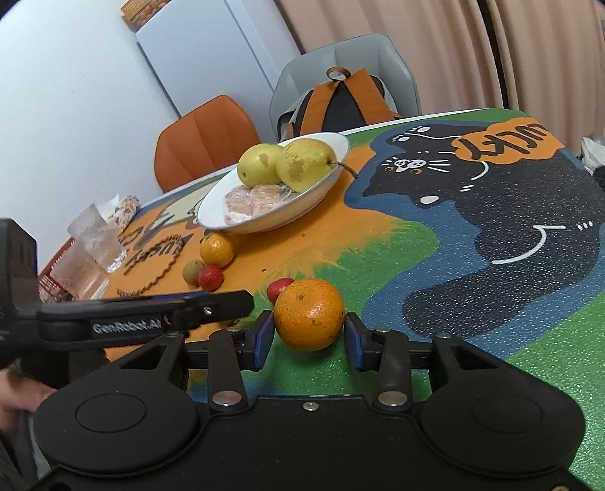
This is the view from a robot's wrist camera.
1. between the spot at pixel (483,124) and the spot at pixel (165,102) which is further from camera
The spot at pixel (165,102)
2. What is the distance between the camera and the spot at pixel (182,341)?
0.085 m
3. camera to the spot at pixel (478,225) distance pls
0.197 m
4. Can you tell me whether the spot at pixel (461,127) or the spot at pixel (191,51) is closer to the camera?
The spot at pixel (461,127)
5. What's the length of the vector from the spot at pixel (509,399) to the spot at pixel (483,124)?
0.387 m
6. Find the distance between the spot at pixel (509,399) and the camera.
0.046 m
